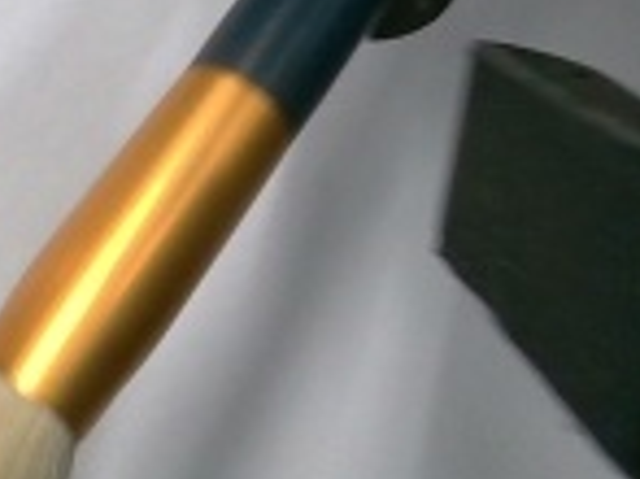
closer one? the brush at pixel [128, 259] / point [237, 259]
the brush at pixel [128, 259]

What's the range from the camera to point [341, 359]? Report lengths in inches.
7.2 in

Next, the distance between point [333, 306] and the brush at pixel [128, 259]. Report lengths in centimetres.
9.0 cm

